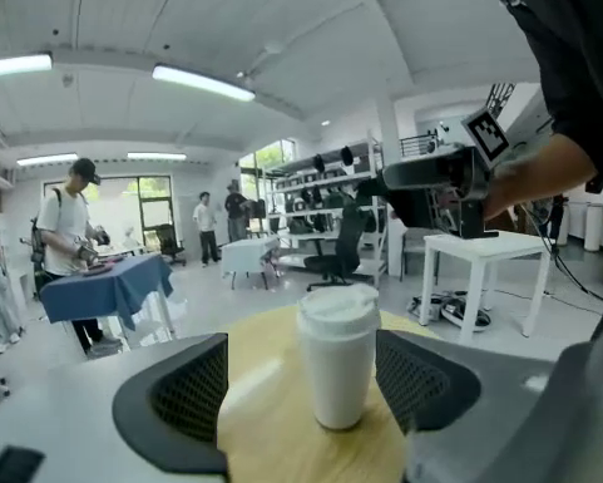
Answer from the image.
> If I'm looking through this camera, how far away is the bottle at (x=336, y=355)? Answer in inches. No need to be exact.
6 inches
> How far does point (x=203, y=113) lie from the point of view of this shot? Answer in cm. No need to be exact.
293 centimetres
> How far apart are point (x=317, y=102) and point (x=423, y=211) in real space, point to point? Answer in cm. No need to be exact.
369 centimetres
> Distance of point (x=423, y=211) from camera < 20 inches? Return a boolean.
true
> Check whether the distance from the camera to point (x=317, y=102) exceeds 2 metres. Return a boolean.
true
